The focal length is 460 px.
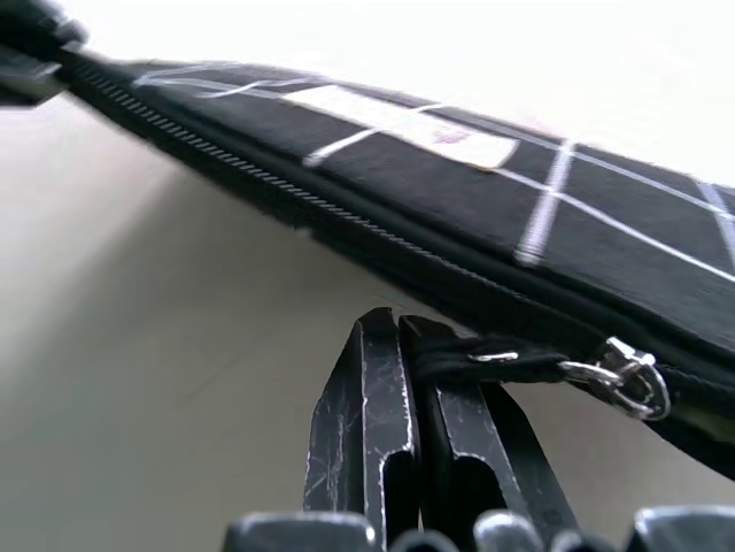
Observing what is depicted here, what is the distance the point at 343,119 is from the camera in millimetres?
119

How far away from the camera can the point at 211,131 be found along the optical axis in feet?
0.331

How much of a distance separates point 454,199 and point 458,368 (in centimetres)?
3.7

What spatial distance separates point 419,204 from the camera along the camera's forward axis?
0.087 meters

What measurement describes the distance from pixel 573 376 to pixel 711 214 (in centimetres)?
7.6

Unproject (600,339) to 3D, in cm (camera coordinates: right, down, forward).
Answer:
(3.7, 1.0, 7.1)

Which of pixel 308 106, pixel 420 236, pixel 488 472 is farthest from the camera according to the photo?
pixel 308 106

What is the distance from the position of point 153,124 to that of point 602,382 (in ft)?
0.345

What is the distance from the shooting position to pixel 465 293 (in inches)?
3.01

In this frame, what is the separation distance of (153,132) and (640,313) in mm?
107

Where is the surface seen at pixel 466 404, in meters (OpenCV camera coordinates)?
(0.015, 0.018, 0.065)

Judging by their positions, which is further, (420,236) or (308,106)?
(308,106)

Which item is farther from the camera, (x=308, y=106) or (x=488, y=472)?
(x=308, y=106)

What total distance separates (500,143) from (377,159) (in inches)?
1.72

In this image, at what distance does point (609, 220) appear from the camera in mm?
99

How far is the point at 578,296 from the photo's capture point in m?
0.072

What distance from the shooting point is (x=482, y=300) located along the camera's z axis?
2.98 inches

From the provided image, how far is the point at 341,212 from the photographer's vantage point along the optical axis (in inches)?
3.34

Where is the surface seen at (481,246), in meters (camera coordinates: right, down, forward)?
(0.020, -0.005, 0.078)

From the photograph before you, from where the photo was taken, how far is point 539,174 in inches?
4.38

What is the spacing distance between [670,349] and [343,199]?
2.36 inches

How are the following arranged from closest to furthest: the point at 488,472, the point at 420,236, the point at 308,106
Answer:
1. the point at 488,472
2. the point at 420,236
3. the point at 308,106
